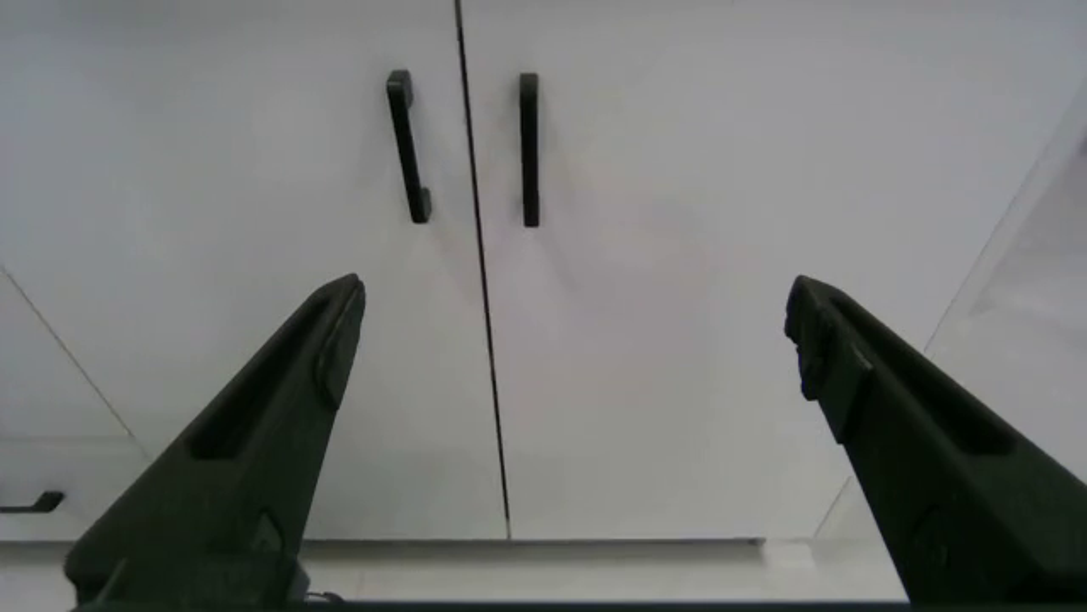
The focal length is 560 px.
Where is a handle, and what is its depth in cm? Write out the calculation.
Location: (398, 85)
Edge pixels: (396, 70), (420, 223)
Apparent span = √((420 − 396)² + (223 − 70)²) = 155 px
Physical span ≈ 10.0 cm
Depth = focal length × physical span ÷ apparent span = 560 × 10.0 ÷ 155 = 36.1 cm
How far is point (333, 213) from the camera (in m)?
0.415
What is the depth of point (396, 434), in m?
0.583
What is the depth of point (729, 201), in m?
0.400
